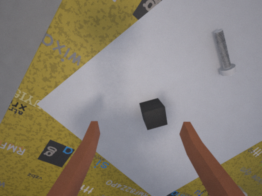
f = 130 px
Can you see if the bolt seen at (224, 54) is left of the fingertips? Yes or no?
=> no
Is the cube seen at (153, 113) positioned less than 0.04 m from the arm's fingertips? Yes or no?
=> no
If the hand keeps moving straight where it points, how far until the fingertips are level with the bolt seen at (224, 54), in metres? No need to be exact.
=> 0.12 m
